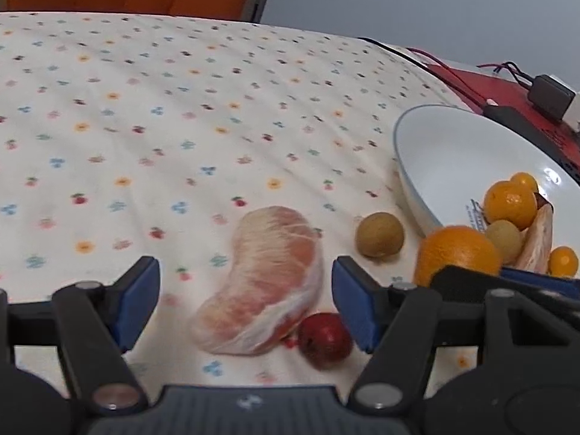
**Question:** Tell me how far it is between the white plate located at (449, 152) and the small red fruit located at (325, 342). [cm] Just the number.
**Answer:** 21.8

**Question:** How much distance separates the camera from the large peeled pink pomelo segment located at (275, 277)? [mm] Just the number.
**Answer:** 193

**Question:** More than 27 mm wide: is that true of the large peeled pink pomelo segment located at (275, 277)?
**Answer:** yep

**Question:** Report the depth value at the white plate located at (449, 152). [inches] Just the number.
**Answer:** 12.9

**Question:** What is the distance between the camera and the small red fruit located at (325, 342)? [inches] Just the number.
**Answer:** 6.7

